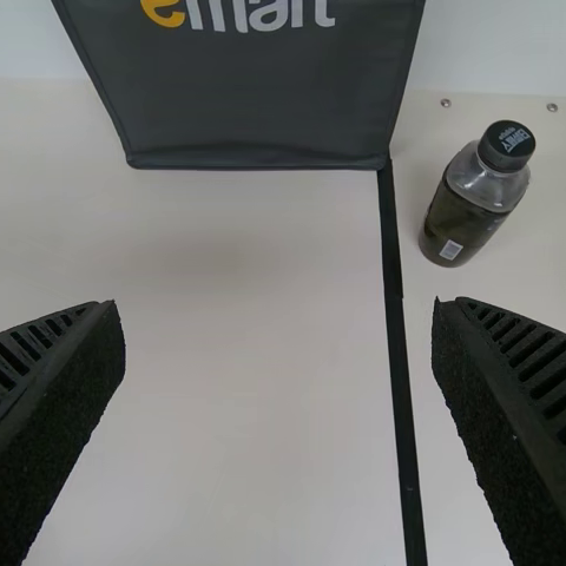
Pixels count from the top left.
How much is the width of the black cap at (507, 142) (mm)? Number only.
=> 37
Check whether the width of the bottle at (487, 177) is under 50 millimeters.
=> no
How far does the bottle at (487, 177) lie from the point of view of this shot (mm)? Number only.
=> 369
